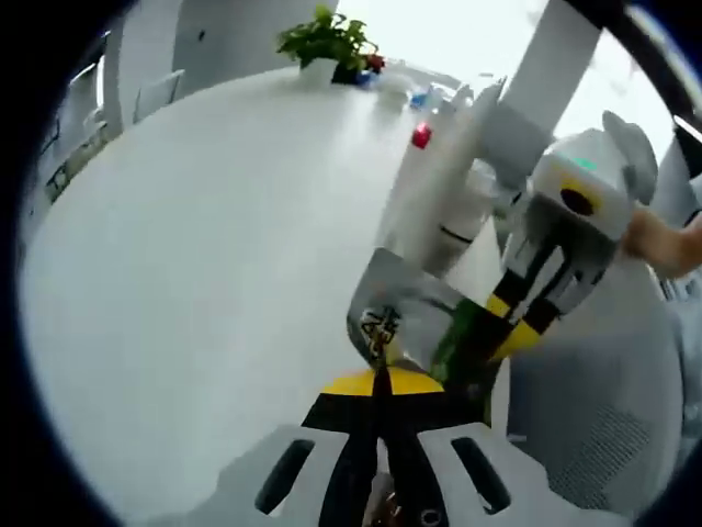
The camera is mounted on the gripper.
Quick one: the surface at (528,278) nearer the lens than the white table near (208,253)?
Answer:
Yep.
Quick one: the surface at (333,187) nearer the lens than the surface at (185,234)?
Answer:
Nope.
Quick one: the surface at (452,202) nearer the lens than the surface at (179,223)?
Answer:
Yep.
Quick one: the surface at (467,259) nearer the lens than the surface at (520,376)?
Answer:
Nope.
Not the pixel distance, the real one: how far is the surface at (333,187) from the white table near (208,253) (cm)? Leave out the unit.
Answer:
17.3
